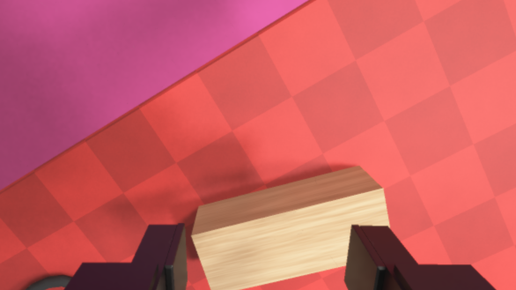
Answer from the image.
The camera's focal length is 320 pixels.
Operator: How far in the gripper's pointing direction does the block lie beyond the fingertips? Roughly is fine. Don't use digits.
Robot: two inches
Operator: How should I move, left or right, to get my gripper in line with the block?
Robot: right
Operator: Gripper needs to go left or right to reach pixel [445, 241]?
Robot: right
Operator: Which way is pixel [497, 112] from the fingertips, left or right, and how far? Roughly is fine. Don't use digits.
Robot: right five inches
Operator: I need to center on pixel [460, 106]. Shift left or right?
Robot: right
